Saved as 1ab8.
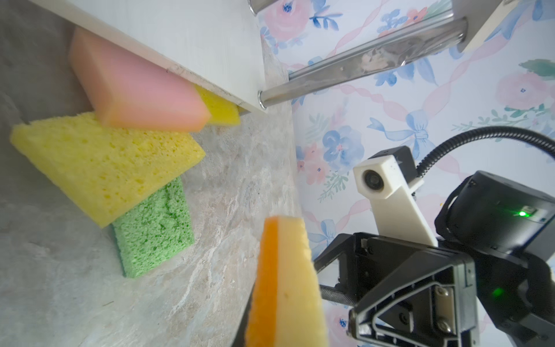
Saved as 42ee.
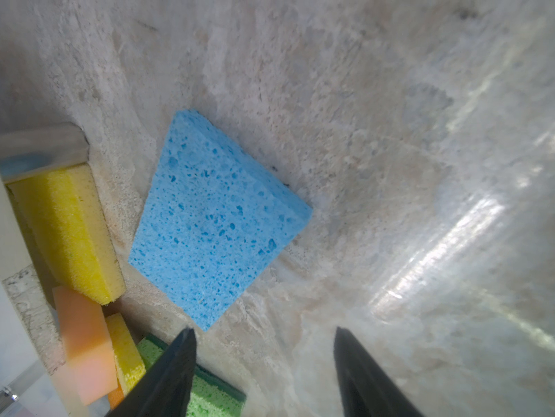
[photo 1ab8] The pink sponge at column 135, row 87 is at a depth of 16.3 cm.
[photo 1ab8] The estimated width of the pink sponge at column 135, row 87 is 6.6 cm.
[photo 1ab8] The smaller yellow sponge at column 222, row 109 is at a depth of 30.9 cm.
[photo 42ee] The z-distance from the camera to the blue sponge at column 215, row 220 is 12.3 cm.
